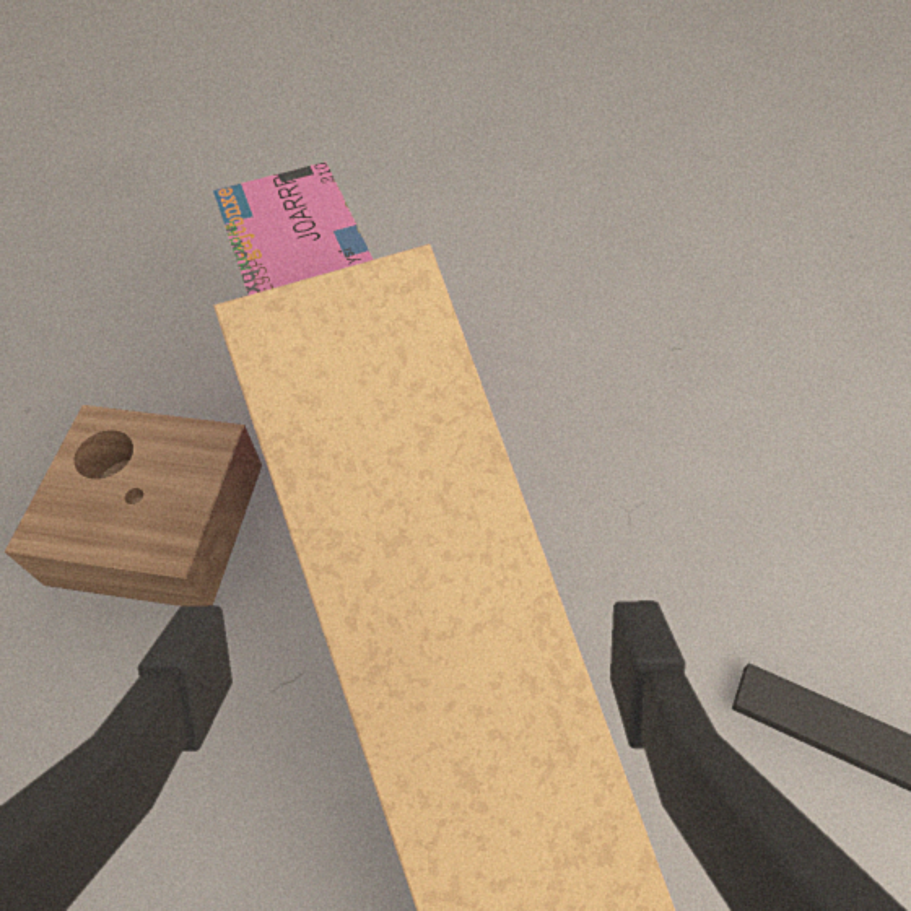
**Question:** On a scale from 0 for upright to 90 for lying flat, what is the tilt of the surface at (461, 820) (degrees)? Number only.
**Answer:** 64

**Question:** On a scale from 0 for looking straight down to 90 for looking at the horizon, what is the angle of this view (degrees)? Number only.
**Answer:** 33

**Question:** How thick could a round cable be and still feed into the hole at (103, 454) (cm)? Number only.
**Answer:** 2

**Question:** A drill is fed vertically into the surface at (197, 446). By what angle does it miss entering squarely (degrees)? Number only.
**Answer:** 0

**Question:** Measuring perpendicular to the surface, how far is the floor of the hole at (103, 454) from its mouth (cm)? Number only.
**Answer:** 2

